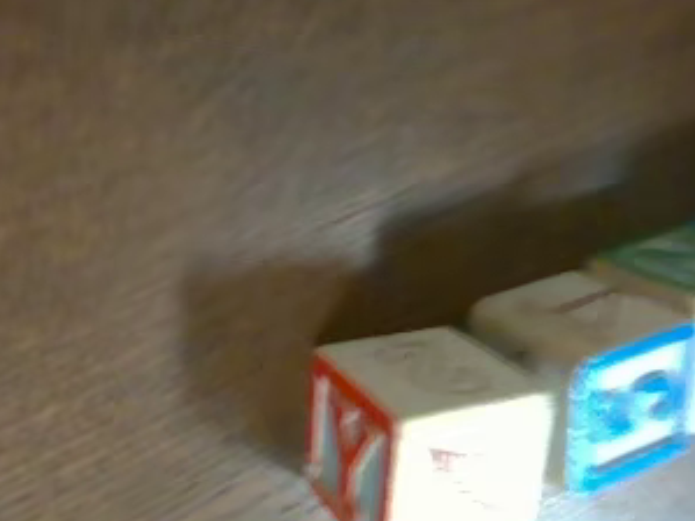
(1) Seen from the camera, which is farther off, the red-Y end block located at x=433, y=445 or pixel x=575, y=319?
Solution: Pixel x=575, y=319.
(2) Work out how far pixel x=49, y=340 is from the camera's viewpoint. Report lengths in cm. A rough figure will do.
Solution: Around 12 cm.
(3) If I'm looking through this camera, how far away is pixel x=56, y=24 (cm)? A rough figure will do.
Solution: Around 11 cm.
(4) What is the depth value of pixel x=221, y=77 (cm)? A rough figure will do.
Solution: Around 12 cm.
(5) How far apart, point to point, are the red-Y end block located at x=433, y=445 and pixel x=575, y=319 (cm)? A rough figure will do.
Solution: Around 4 cm.
